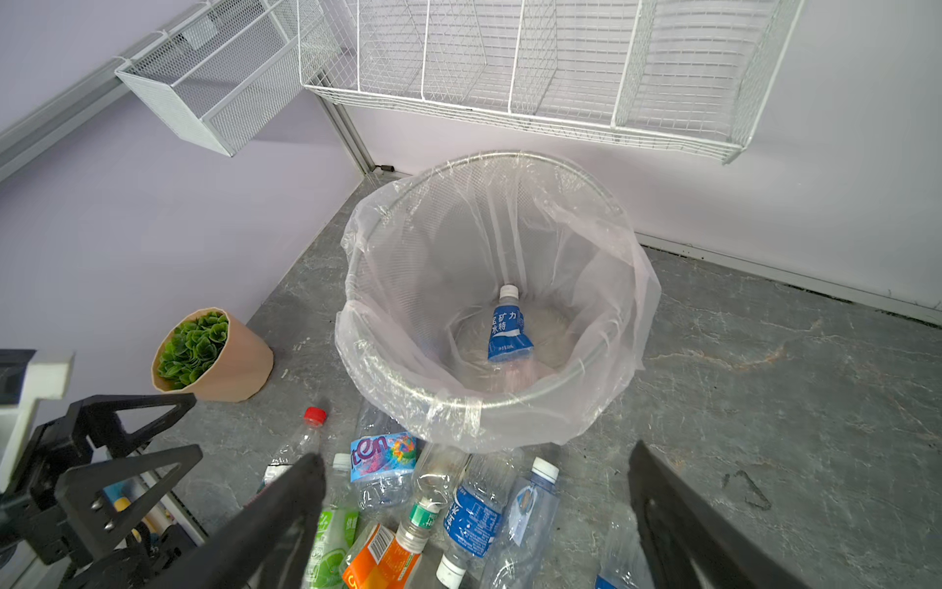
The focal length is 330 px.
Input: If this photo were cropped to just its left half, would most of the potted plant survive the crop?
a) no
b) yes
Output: b
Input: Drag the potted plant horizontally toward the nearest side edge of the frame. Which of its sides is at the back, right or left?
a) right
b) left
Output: a
